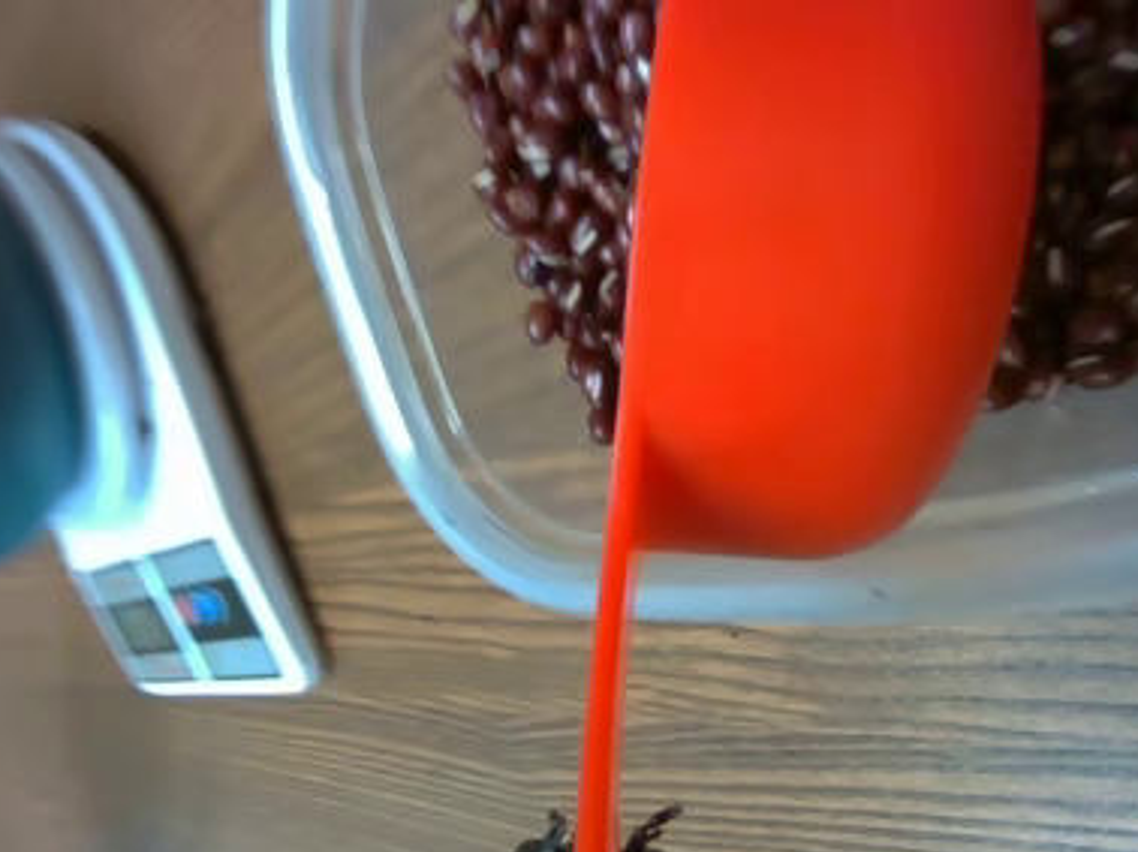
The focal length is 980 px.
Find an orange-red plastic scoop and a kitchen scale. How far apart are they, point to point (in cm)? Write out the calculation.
Orange-red plastic scoop: pixel (844, 121), depth ~ 8.9 cm
Kitchen scale: pixel (161, 528), depth ~ 35.5 cm
Gap in the image plane ~ 19.0 cm
Depth gap = 35.5 - 8.9 = 26.6 cm
Distance = sqrt(gap in the image plane**2 + depth gap**2) = sqrt(19.0**2 + 26.6**2) = 32.7 cm
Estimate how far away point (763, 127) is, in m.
0.090
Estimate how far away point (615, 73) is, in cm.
15.0
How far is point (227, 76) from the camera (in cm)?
28.4
